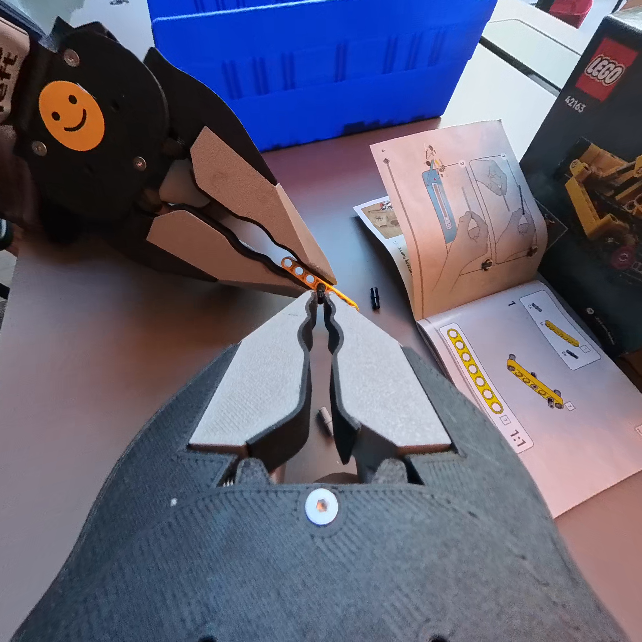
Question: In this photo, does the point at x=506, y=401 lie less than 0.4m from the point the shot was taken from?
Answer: Yep.

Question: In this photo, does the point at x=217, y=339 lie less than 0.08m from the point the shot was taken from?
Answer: Nope.

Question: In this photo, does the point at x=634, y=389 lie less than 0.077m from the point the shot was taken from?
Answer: Nope.

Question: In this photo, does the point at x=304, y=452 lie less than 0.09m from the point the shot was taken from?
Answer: Nope.

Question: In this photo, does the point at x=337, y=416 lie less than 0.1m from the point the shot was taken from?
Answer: Yep.

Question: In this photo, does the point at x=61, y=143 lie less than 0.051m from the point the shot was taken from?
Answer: Nope.

